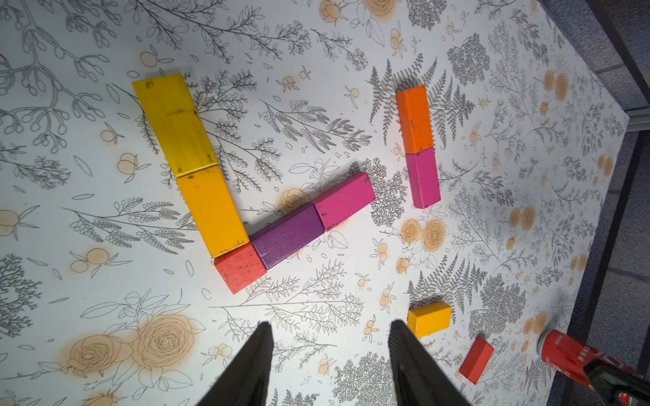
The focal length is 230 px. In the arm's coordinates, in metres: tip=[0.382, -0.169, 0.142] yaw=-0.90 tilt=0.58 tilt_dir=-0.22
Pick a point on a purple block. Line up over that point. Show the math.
Purple block: at (292, 231)
Going straight down, the gripper lands at: (270, 251)
Gap right in the image ≈ 0.020 m
Gap up in the image ≈ 0.014 m
Image right, in the arm's axes = (cos(yaw), sin(yaw)) = (cos(-0.90), sin(-0.90)) = (0.622, -0.783)
Image up, in the arm's axes = (-sin(yaw), cos(yaw)) = (0.783, 0.622)
Move = gap right × image right + gap up × image up = 0.020 × (0.622, -0.783) + 0.014 × (0.783, 0.622) = (0.023, -0.007) m
Goal = tip + move = (0.382, -0.169) + (0.023, -0.007) = (0.405, -0.176) m
Length of the move = √(0.023² + (-0.007)²) = 0.024 m
Already lined up (within 0.02 m)? 0.024 ≥ 0.02, so no
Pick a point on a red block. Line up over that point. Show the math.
Red block: at (479, 356)
Going straight down, the gripper lands at: (270, 251)
Gap right in the image ≈ 0.309 m
Gap up in the image ≈ -0.199 m
Image right, in the arm's axes = (cos(yaw), sin(yaw)) = (cos(-0.90), sin(-0.90)) = (0.622, -0.783)
Image up, in the arm's axes = (-sin(yaw), cos(yaw)) = (0.783, 0.622)
Move = gap right × image right + gap up × image up = 0.309 × (0.622, -0.783) + (-0.199) × (0.783, 0.622) = (0.036, -0.366) m
Goal = tip + move = (0.382, -0.169) + (0.036, -0.366) = (0.418, -0.535) m
Length of the move = √(0.036² + (-0.366)²) = 0.368 m
Already lined up (within 0.02 m)? 0.368 ≥ 0.02, so no
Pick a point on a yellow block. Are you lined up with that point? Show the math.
Yellow block: at (163, 93)
Going straight down, the gripper lands at: (270, 251)
Gap right in the image ≈ -0.065 m
Gap up in the image ≈ 0.110 m
Image right, in the arm's axes = (cos(yaw), sin(yaw)) = (cos(-0.90), sin(-0.90)) = (0.622, -0.783)
Image up, in the arm's axes = (-sin(yaw), cos(yaw)) = (0.783, 0.622)
Move = gap right × image right + gap up × image up = -0.065 × (0.622, -0.783) + 0.110 × (0.783, 0.622) = (0.046, 0.119) m
Goal = tip + move = (0.382, -0.169) + (0.046, 0.119) = (0.428, -0.050) m
Length of the move = √(0.046² + 0.119²) = 0.128 m
Lined up (within 0.02 m)? 0.128 ≥ 0.02, so no
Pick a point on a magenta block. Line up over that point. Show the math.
Magenta block: at (420, 162)
Going straight down, the gripper lands at: (270, 251)
Gap right in the image ≈ 0.162 m
Gap up in the image ≈ 0.071 m
Image right, in the arm's axes = (cos(yaw), sin(yaw)) = (cos(-0.90), sin(-0.90)) = (0.622, -0.783)
Image up, in the arm's axes = (-sin(yaw), cos(yaw)) = (0.783, 0.622)
Move = gap right × image right + gap up × image up = 0.162 × (0.622, -0.783) + 0.071 × (0.783, 0.622) = (0.156, -0.083) m
Goal = tip + move = (0.382, -0.169) + (0.156, -0.083) = (0.538, -0.252) m
Length of the move = √(0.156² + (-0.083)²) = 0.177 m
Already lined up (within 0.02 m)? 0.177 ≥ 0.02, so no
